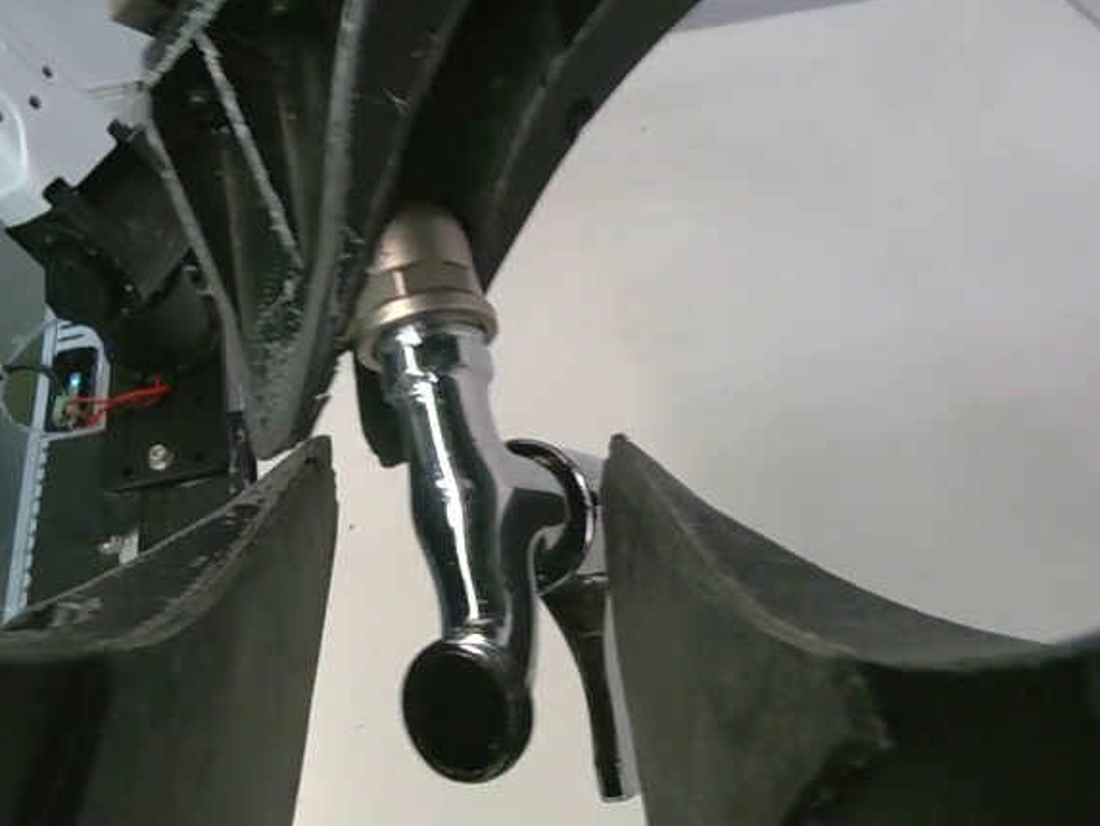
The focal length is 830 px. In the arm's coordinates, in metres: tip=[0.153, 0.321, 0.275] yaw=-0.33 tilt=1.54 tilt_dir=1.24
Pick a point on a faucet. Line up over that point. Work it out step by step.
Faucet: pixel (503, 494)
Spot straight below the gripper: (470, 458)
Offset right in the image ≈ 0.006 m
Offset up in the image ≈ -0.016 m
Image right, in the arm's axes = (cos(yaw), sin(yaw)) = (cos(-0.33), sin(-0.33)) = (0.946, -0.324)
Image up, in the arm's axes = (-sin(yaw), cos(yaw)) = (0.324, 0.946)
Move = offset right · image right + offset up · image up = 0.006 · (0.946, -0.324) + (-0.016) · (0.324, 0.946) = (0.000, -0.017) m
Goal = tip + move = (0.153, 0.321) + (0.000, -0.017) = (0.153, 0.304) m
Distance to move = √(0.000² + (-0.017)²) = 0.017 m
Lined up to begin with (within 0.02 m)? 0.017 < 0.02, so yes
